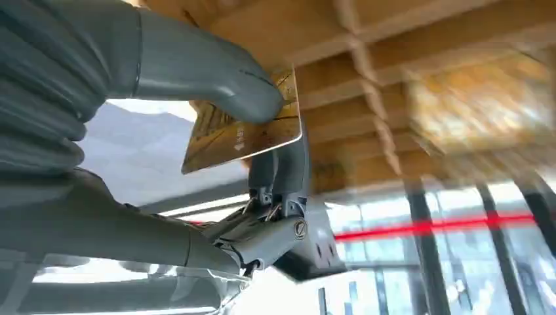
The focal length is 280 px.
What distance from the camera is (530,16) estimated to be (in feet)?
0.38

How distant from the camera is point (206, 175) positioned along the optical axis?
9.779ft

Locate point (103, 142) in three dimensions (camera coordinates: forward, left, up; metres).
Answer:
(2.233, 1.388, 0.139)

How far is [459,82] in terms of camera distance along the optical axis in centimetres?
14.1

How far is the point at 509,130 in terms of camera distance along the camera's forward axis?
133 millimetres

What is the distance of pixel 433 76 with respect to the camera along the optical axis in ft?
0.48

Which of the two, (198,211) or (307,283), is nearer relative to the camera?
(307,283)

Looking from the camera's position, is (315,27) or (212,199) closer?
(315,27)

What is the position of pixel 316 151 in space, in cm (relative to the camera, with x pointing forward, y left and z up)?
(19.6, -2.6, 0.6)

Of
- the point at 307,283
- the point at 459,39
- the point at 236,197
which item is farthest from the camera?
the point at 236,197

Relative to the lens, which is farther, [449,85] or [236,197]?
[236,197]

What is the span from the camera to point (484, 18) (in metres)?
0.12

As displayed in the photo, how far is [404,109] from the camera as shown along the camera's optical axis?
0.16 m

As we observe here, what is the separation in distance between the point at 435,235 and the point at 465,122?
323.6cm

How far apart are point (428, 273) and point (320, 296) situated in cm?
132.9

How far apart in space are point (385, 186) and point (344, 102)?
6.6cm

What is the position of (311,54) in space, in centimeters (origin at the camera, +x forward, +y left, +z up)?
(13.3, -1.6, 4.9)

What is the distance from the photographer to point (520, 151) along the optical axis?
140mm

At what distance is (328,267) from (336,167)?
1094 mm

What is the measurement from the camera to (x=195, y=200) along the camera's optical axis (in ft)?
11.67

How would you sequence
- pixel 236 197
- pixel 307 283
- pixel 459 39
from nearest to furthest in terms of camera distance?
1. pixel 459 39
2. pixel 307 283
3. pixel 236 197

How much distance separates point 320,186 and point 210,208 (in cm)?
330.0
